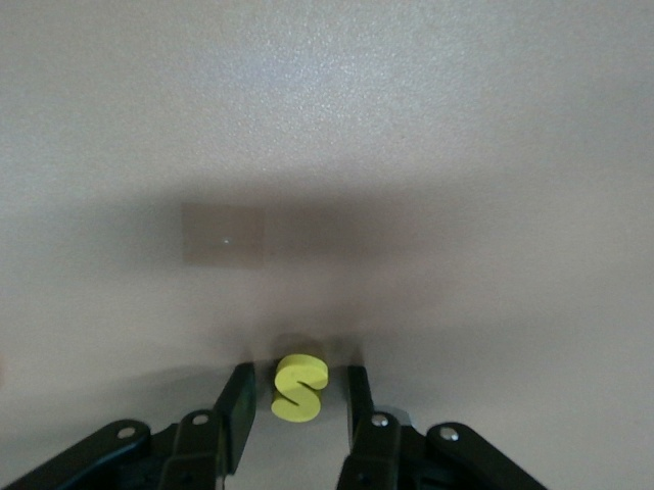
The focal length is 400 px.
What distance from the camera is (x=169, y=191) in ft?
0.457

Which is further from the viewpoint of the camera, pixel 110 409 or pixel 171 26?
pixel 110 409

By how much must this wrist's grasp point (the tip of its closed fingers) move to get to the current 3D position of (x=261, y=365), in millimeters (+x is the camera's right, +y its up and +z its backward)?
(-16, 13, 10)

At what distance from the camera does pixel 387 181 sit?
139 millimetres

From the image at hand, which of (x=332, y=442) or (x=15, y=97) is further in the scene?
(x=332, y=442)

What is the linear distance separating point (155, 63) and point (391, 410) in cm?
15.4

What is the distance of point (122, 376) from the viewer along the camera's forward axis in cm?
15.3

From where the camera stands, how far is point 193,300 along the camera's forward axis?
0.148 m

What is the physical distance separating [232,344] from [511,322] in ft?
0.349

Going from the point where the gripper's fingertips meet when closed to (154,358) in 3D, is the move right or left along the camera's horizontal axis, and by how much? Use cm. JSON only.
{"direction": "left", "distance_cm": 5.7}

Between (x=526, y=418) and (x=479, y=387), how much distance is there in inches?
0.95

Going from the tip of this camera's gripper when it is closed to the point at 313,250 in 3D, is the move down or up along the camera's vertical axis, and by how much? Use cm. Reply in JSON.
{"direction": "up", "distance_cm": 5.8}

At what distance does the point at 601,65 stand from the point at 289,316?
13.9 cm

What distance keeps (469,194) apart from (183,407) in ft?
0.448

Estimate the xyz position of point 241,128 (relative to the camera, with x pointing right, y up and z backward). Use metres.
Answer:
(-0.030, 0.041, -0.135)

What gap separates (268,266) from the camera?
0.476 ft

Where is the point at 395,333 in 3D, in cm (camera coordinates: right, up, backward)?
(2.5, -3.3, -15.0)

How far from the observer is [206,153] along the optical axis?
5.38 inches

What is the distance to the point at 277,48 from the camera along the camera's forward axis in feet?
0.425

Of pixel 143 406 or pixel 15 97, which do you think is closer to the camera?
pixel 15 97

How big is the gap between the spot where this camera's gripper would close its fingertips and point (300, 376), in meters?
0.021

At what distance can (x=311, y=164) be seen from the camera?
0.138 meters

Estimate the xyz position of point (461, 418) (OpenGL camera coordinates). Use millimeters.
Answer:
(53, -69, -158)

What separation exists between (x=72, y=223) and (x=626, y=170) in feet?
0.651

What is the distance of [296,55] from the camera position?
130 mm
